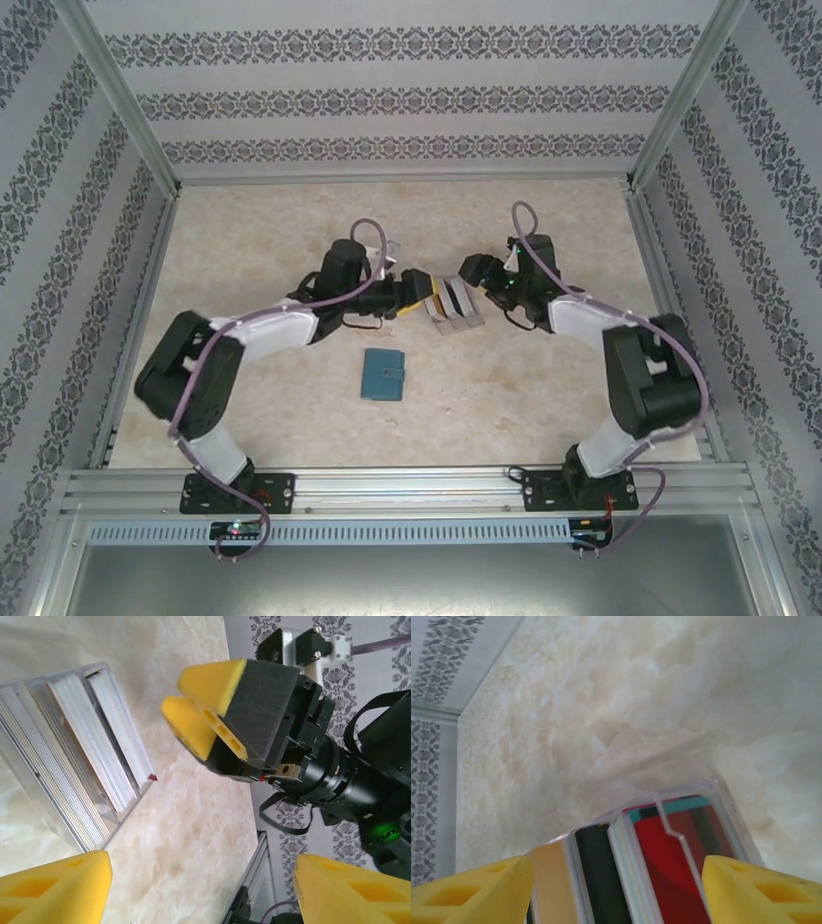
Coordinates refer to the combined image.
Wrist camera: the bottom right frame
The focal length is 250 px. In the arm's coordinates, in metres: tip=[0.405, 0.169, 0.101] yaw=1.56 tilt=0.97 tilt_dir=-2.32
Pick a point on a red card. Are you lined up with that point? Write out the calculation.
Red card: at (668, 863)
Where the gripper would land if lowered straight down: (690, 852)
Gap right in the picture ≈ -0.008 m
Gap up in the picture ≈ -0.005 m
Picture right, in the arm's axes = (cos(yaw), sin(yaw)) = (cos(1.56), sin(1.56)) = (0.011, 1.000)
Picture up, in the arm's axes = (-sin(yaw), cos(yaw)) = (-1.000, 0.011)
Move = gap right * picture right + gap up * picture up = -0.008 * (0.011, 1.000) + (-0.005) * (-1.000, 0.011) = (0.005, -0.008) m
New position = tip + move = (0.405, 0.169) + (0.005, -0.008) = (0.410, 0.161) m
Distance to move = sqrt(0.005^2 + (-0.008)^2) = 0.009 m
Lined up (within 0.02 m)? 0.009 < 0.02, so yes
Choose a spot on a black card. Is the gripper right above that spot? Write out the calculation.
Black card: at (597, 872)
Where the gripper would land if lowered straight down: (690, 852)
Gap right in the picture ≈ -0.044 m
Gap up in the picture ≈ -0.013 m
Picture right, in the arm's axes = (cos(yaw), sin(yaw)) = (cos(1.56), sin(1.56)) = (0.011, 1.000)
Picture up, in the arm's axes = (-sin(yaw), cos(yaw)) = (-1.000, 0.011)
Move = gap right * picture right + gap up * picture up = -0.044 * (0.011, 1.000) + (-0.013) * (-1.000, 0.011) = (0.013, -0.044) m
New position = tip + move = (0.405, 0.169) + (0.013, -0.044) = (0.418, 0.125) m
Distance to move = sqrt(0.013^2 + (-0.044)^2) = 0.046 m
Lined up (within 0.02 m)? 0.046 >= 0.02, so no
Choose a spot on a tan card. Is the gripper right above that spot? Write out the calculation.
Tan card: at (552, 885)
Where the gripper would land if lowered straight down: (690, 852)
Gap right in the picture ≈ -0.071 m
Gap up in the picture ≈ -0.023 m
Picture right, in the arm's axes = (cos(yaw), sin(yaw)) = (cos(1.56), sin(1.56)) = (0.011, 1.000)
Picture up, in the arm's axes = (-sin(yaw), cos(yaw)) = (-1.000, 0.011)
Move = gap right * picture right + gap up * picture up = -0.071 * (0.011, 1.000) + (-0.023) * (-1.000, 0.011) = (0.022, -0.071) m
New position = tip + move = (0.405, 0.169) + (0.022, -0.071) = (0.427, 0.098) m
Distance to move = sqrt(0.022^2 + (-0.071)^2) = 0.074 m
Lined up (within 0.02 m)? 0.074 >= 0.02, so no
